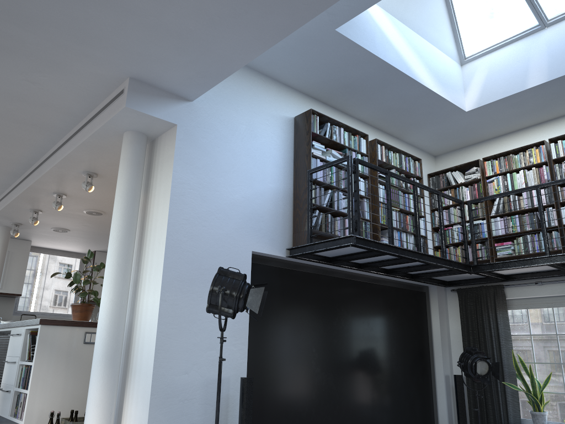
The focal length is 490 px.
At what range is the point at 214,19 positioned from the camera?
12.2 feet

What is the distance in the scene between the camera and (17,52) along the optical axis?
4.20 m

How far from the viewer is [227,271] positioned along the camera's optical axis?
13.0 feet

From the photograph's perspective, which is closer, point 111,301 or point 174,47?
point 174,47

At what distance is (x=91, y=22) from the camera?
3.79 metres

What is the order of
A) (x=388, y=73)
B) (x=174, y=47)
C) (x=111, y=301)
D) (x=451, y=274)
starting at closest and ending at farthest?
(x=174, y=47) → (x=111, y=301) → (x=388, y=73) → (x=451, y=274)

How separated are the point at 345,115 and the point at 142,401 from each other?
14.0 feet

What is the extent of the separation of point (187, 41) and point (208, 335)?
258 cm

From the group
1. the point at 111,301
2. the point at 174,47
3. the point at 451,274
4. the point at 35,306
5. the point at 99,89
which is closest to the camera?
the point at 174,47

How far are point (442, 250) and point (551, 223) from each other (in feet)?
5.06

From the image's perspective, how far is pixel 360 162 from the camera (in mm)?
5026

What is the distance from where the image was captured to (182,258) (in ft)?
14.7

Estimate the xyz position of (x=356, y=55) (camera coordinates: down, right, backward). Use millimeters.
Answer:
(-1489, 801, -5320)

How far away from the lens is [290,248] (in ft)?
17.3

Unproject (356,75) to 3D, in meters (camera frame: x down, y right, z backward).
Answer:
(-1.36, 0.87, -5.71)

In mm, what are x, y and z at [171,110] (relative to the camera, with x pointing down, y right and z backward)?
(-800, -1077, -4760)

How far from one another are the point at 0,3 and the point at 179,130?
177 centimetres

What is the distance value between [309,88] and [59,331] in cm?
393

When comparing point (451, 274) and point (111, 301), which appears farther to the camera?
point (451, 274)

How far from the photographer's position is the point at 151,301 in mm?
4346

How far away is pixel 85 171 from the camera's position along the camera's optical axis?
19.9 ft

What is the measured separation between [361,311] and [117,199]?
3.24 metres

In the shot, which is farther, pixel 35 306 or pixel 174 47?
pixel 35 306
